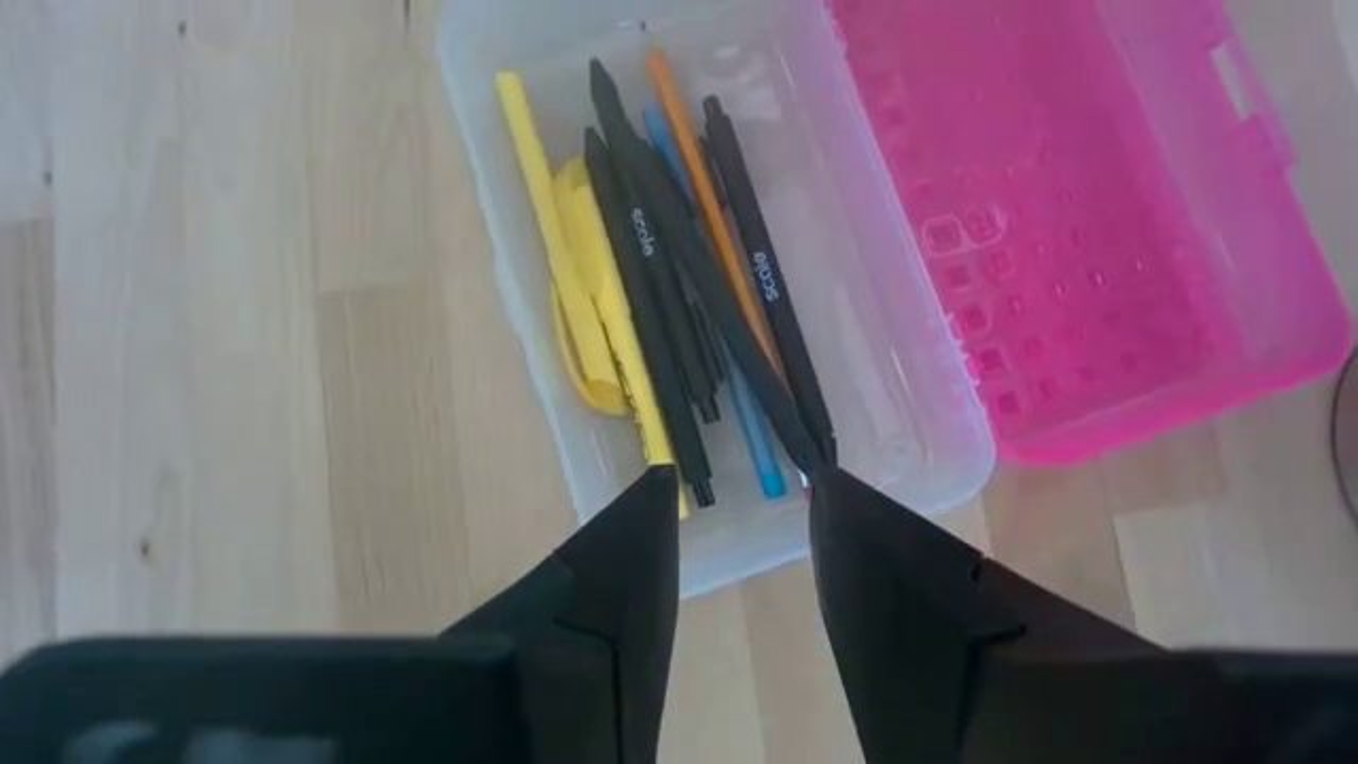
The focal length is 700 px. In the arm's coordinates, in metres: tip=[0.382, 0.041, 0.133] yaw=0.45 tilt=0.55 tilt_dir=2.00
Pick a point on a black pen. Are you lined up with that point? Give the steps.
Black pen: at (671, 400)
Going straight down, the gripper lands at: (701, 508)
Offset right in the picture: about -0.012 m
Offset up in the picture: about 0.038 m
Picture right, in the arm's axes = (cos(yaw), sin(yaw)) = (cos(0.45), sin(0.45)) = (0.900, 0.435)
Picture up, in the arm's axes = (-sin(yaw), cos(yaw)) = (-0.435, 0.900)
Move = offset right * picture right + offset up * picture up = -0.012 * (0.900, 0.435) + 0.038 * (-0.435, 0.900) = (-0.027, 0.029) m
Target = tip + move = (0.382, 0.041) + (-0.027, 0.029) = (0.355, 0.070) m
Length of the move = sqrt((-0.027)^2 + 0.029^2) = 0.040 m
Lined up (within 0.02 m)? 0.040 >= 0.02, so no
